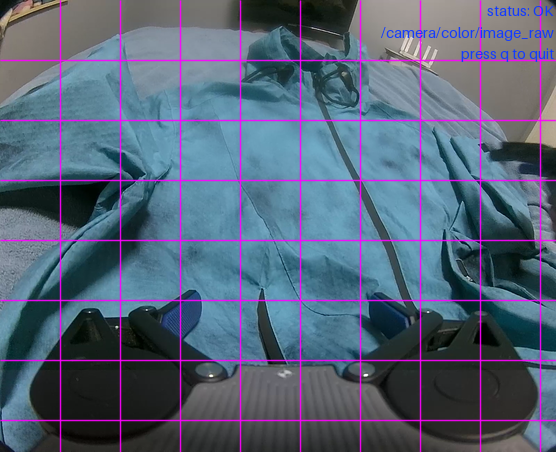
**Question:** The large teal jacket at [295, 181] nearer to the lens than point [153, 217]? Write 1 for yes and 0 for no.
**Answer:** 0

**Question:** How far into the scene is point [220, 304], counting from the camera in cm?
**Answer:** 22.0 centimetres.

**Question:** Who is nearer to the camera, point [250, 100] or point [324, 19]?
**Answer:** Point [250, 100].

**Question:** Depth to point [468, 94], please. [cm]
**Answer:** 174.5 centimetres.

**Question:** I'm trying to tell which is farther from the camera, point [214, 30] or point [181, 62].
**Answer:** Point [214, 30].

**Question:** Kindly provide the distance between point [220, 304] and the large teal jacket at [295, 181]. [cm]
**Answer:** 19.7 centimetres.

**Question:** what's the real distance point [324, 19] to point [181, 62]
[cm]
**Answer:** 166.1 centimetres.

